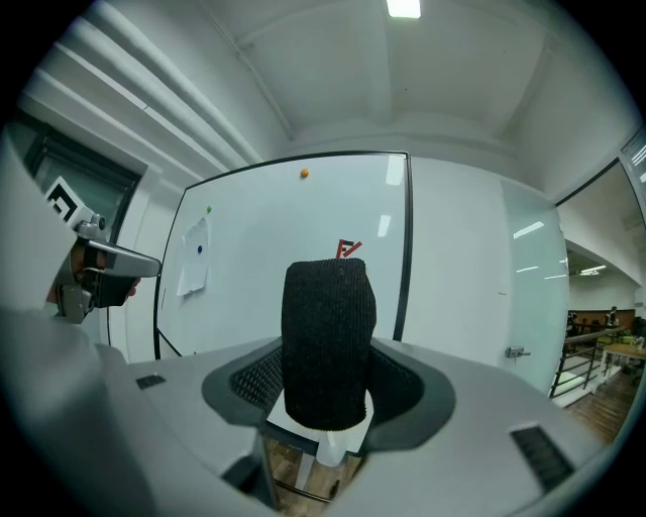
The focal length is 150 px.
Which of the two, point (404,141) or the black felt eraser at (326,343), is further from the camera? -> point (404,141)
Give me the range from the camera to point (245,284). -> roughly 43 centimeters
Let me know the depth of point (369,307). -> roughly 9 centimeters
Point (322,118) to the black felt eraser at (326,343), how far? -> roughly 248 centimeters
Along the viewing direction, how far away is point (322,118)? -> roughly 161 centimeters
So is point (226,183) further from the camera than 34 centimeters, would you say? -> yep
